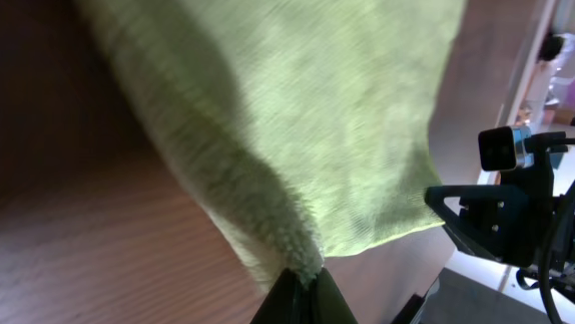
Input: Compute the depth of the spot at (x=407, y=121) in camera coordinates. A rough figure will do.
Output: About 26 cm.
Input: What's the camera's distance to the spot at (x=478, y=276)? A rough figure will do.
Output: About 296 cm.
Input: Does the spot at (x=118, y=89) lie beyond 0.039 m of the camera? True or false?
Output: True.
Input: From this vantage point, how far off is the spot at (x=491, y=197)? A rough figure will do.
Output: About 28 cm.
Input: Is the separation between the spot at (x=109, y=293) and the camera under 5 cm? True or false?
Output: False.
